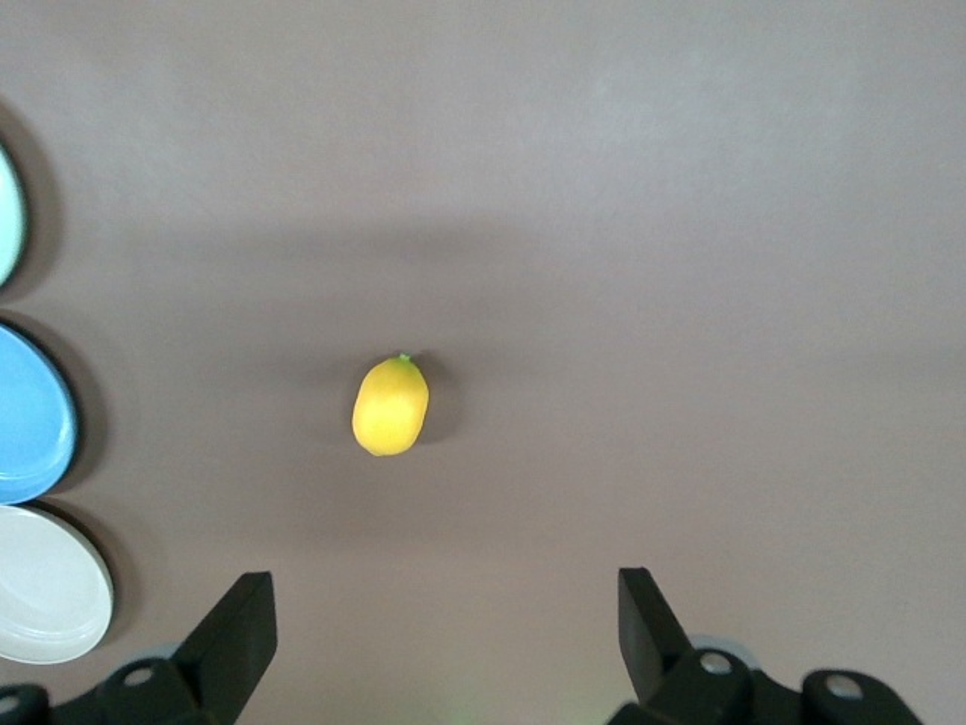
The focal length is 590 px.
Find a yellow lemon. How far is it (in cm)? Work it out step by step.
Pixel: (394, 391)
Edges: (377, 456), (404, 355)
Apparent size = √((404 - 377)² + (456 - 355)²) = 105 px
Physical size ≈ 8.9 cm
Distance from the camera = focal length × physical size / apparent size = 590 × 8.9 / 105 = 50.0 cm
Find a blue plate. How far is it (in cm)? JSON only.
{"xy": [38, 416], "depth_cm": 55.9}
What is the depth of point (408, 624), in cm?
62.0
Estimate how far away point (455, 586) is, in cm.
60.0
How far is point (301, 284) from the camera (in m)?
0.516
